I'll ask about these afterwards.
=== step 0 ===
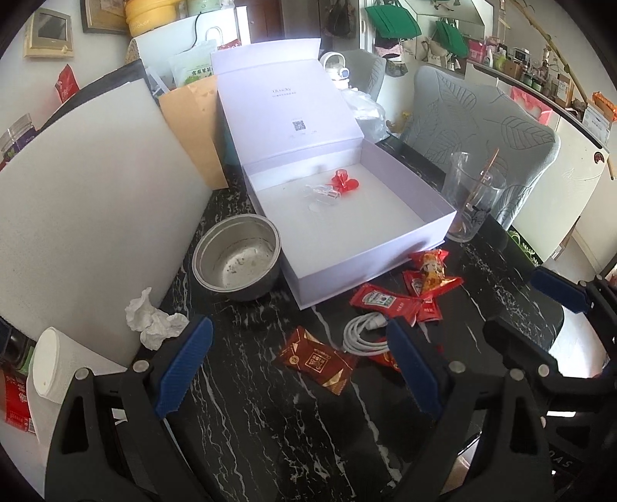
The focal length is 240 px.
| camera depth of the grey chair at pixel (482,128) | 0.40 meters |
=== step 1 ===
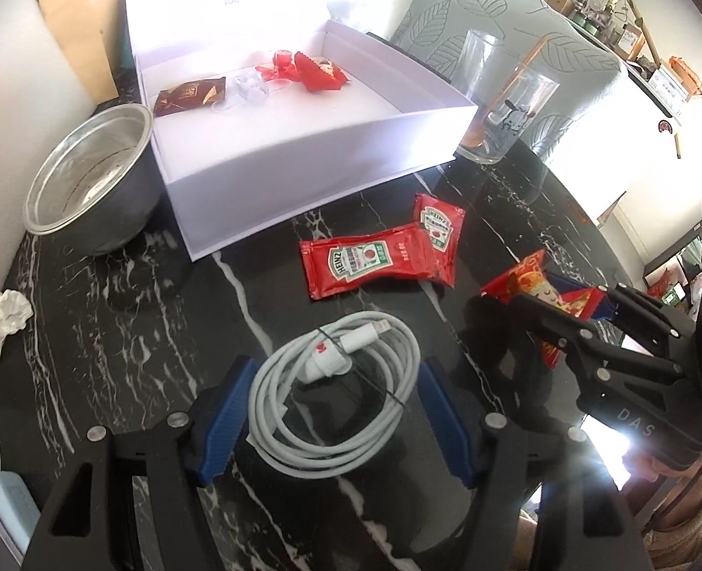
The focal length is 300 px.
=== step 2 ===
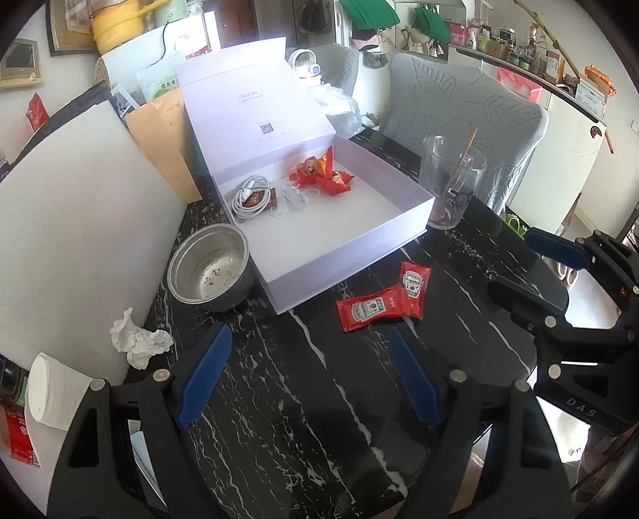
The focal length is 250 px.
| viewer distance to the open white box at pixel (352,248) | 0.24 meters |
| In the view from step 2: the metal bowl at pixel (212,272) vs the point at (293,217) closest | the metal bowl at pixel (212,272) |
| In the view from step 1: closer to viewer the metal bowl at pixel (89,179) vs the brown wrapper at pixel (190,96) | the metal bowl |
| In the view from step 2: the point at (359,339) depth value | 0.23 meters |
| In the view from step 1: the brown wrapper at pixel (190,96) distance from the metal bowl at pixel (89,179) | 0.12 meters |
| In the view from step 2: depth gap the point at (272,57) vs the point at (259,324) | 0.13 meters |
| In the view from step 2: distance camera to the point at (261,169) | 0.37 meters |
